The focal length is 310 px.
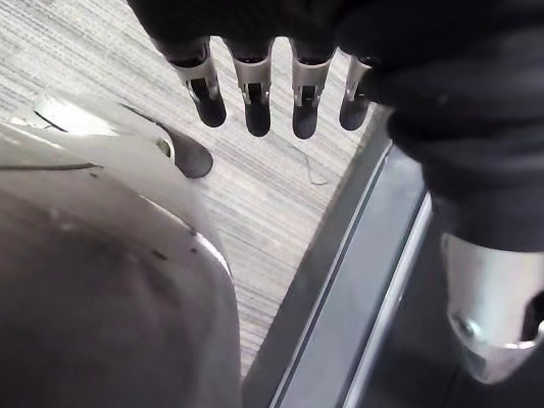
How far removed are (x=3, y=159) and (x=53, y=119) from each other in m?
0.129

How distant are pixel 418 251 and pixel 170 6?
21.80 inches

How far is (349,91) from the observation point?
0.138m

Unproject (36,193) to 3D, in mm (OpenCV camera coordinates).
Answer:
(-57, -3, 80)

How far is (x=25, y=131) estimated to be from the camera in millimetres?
116

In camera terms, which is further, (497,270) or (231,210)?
(231,210)

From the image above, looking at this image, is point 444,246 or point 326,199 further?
point 326,199

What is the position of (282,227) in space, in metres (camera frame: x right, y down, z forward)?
(0.021, 0.047, 0.606)

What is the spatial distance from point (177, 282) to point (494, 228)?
8.8cm

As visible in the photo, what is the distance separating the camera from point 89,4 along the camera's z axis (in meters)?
0.523

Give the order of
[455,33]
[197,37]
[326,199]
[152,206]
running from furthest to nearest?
1. [326,199]
2. [152,206]
3. [197,37]
4. [455,33]

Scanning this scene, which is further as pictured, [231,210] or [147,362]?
[231,210]

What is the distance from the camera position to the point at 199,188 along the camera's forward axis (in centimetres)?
57.0

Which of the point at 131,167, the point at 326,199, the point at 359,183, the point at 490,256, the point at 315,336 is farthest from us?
the point at 326,199

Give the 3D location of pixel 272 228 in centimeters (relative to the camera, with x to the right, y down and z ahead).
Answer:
(0.1, 4.8, 60.0)

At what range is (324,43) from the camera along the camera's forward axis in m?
0.093

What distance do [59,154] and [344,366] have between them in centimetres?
51.8

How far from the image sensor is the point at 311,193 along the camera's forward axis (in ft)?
2.052

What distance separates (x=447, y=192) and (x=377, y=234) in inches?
18.62

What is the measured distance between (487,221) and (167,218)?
104mm

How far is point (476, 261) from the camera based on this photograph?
0.243ft

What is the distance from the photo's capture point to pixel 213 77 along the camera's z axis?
140 millimetres

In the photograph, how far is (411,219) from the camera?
538mm
